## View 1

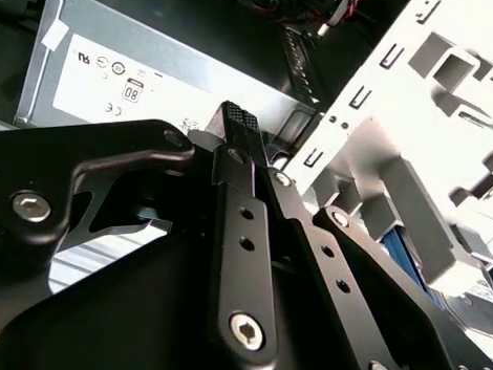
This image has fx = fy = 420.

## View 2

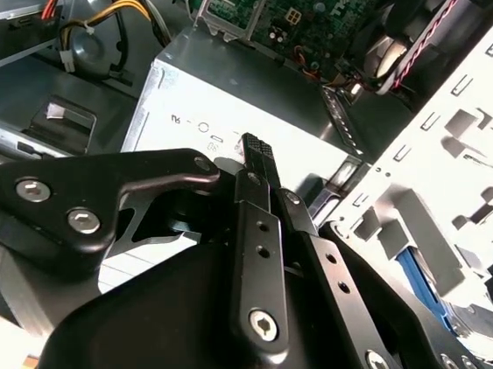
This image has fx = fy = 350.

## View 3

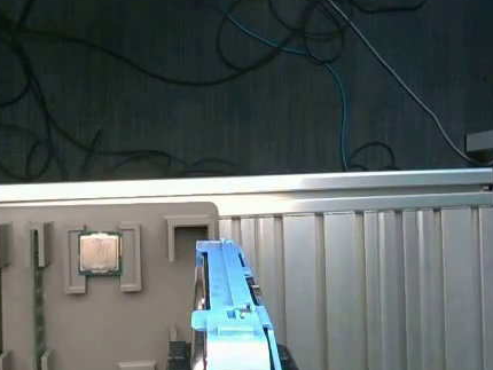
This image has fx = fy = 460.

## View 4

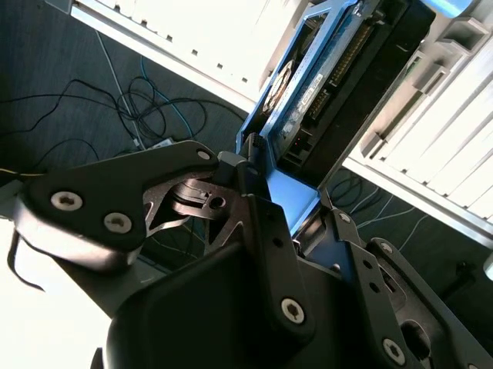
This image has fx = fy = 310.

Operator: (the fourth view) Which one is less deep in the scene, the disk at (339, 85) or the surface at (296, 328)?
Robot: The surface at (296, 328).
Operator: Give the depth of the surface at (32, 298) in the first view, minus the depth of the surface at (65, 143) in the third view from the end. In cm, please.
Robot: -14.8 cm.
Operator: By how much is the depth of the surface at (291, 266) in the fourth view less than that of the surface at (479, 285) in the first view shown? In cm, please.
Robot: 31.9 cm.
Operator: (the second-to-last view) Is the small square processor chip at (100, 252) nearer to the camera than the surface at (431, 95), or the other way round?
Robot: The small square processor chip at (100, 252).
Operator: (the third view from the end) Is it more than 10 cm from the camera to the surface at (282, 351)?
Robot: No.
